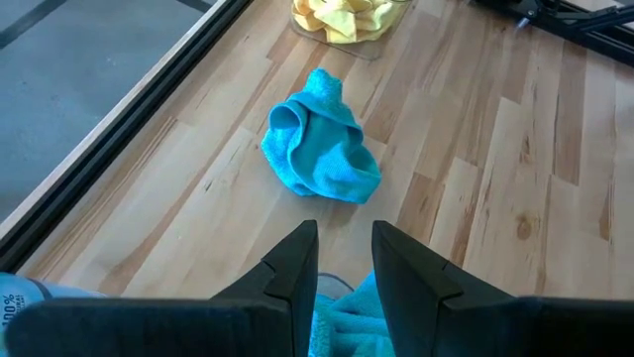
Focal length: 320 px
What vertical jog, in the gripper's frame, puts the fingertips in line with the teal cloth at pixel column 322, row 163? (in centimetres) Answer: Down 4.0 cm.
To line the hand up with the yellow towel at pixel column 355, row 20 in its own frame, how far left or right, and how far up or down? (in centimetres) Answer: Right 3.7 cm / up 11.3 cm.
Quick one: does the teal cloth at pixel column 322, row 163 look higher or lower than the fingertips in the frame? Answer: Higher.
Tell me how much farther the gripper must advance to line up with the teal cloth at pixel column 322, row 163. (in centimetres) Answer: 22.3 cm.
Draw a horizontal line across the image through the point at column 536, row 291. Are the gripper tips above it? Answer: Yes.
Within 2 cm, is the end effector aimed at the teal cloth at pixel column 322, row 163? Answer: No.
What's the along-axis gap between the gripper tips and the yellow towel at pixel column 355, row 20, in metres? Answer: 0.389 m.
